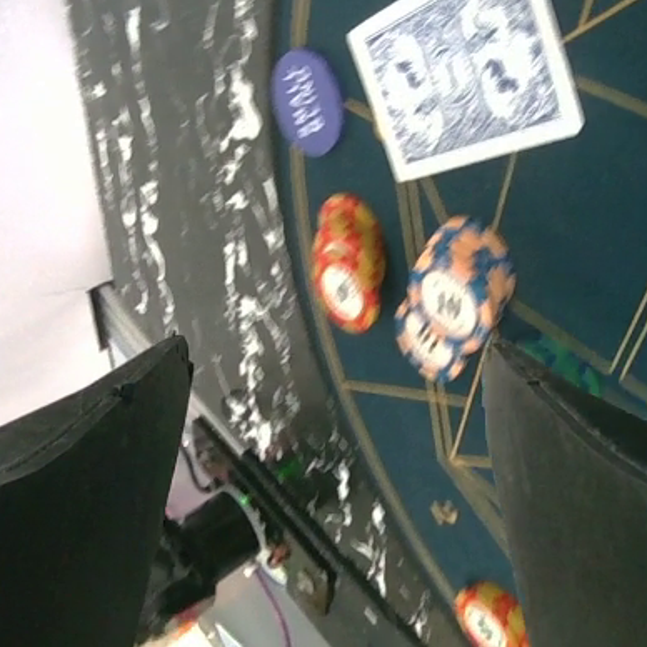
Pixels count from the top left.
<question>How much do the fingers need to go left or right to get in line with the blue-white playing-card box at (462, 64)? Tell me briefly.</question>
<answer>Something like 1.7in to the right.</answer>
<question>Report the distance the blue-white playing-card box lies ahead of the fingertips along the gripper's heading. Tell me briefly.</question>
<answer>Approximately 4.6in.</answer>
